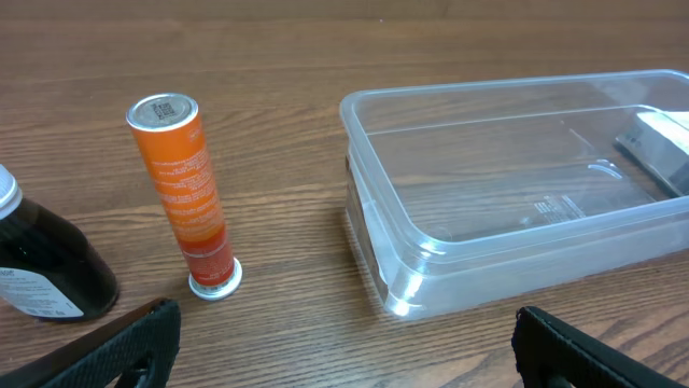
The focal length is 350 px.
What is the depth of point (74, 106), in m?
0.353
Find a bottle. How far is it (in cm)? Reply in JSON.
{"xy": [58, 283], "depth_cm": 18.0}
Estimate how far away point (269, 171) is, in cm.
31.4
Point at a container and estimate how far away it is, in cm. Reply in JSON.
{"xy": [520, 174], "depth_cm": 34.4}
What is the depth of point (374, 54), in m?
0.494
